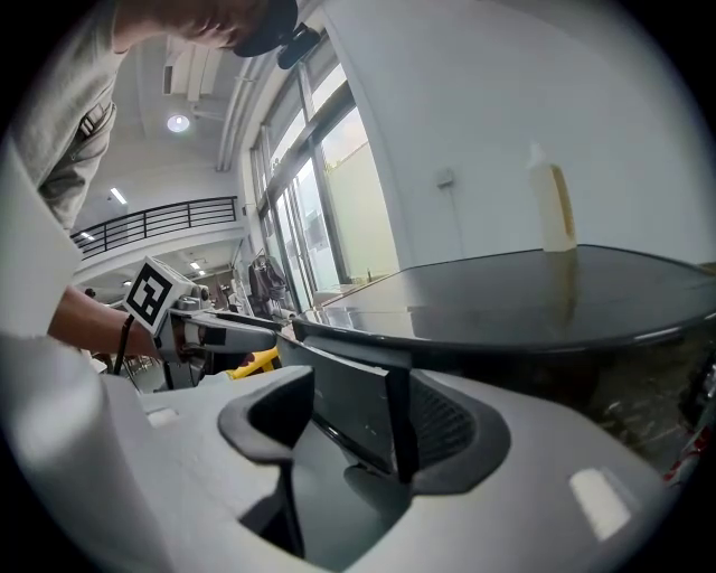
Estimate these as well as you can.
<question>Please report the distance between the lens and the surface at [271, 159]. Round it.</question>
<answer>The depth is 103 inches.</answer>
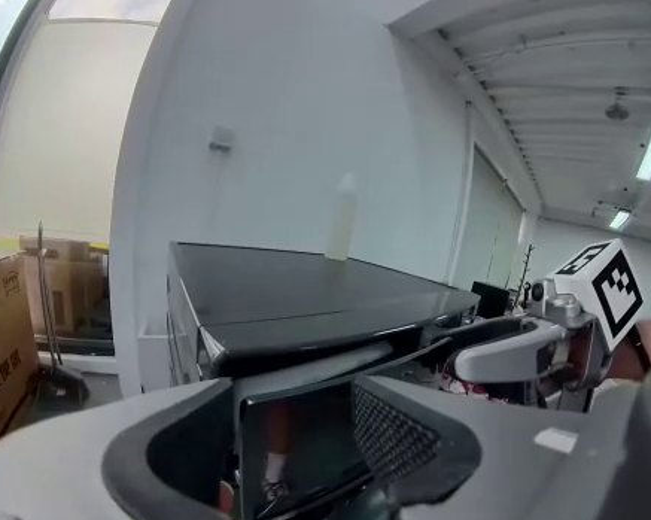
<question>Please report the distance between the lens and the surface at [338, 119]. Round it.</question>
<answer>The depth is 41 inches.</answer>
